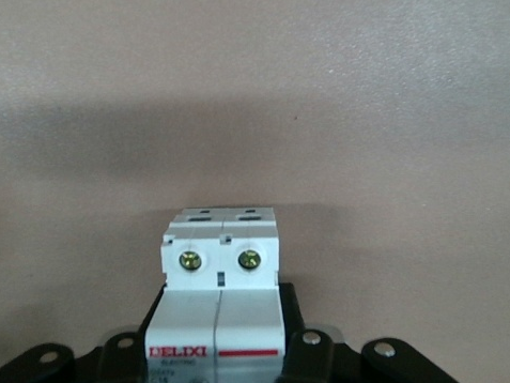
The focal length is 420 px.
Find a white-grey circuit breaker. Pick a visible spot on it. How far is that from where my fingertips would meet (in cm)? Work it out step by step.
Where the fingertips would meet: pixel (227, 305), depth ≈ 16.4 cm
White-grey circuit breaker: pixel (215, 337), depth ≈ 11.0 cm
Ahead = object depth − fingertip depth = 11.0 − 16.4 = -5.4 cm
Right of the fingertips ≈ 0.0 cm
Down from the fingertips ≈ -1.1 cm
Total distance = √(ahead² + right² + down²) = √((-5.4)² + 0.0² + (-1.1)²) = 5.5 cm
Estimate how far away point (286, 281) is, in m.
0.170
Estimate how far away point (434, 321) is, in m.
0.171
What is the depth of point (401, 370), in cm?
10.0
